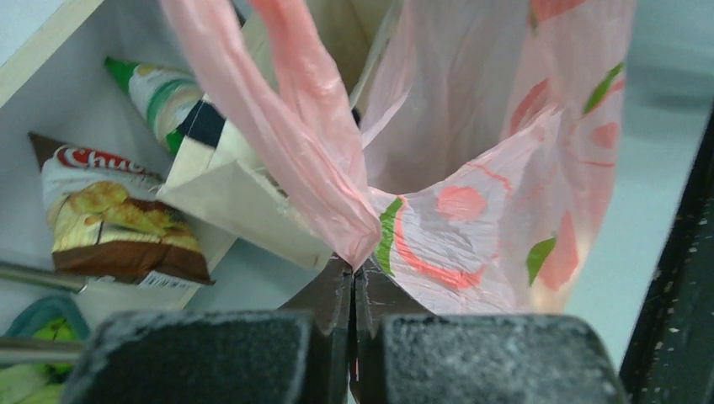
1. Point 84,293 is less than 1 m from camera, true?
Yes
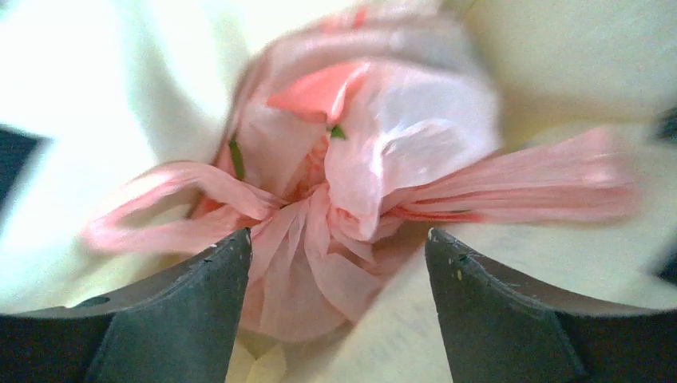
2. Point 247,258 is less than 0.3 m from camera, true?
Yes
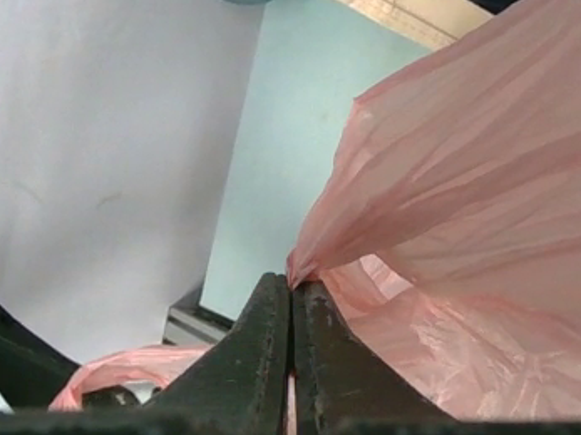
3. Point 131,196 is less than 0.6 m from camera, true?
No
